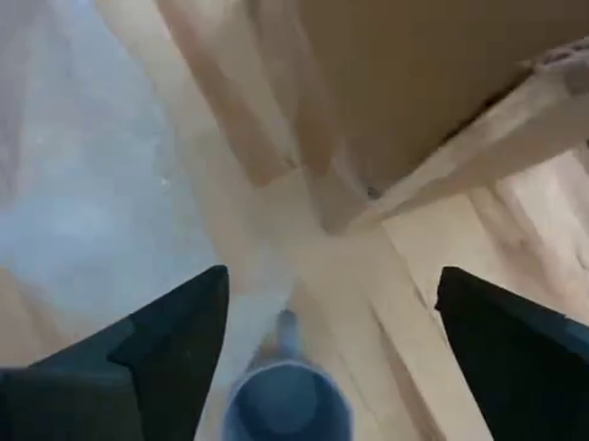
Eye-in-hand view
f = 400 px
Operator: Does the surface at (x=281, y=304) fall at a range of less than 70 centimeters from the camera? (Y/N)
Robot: Y
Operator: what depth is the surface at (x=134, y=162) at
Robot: 35.6 centimeters or so.
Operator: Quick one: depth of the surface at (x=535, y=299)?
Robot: Approximately 36.7 centimeters.
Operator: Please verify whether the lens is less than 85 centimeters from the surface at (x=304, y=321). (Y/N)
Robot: Y
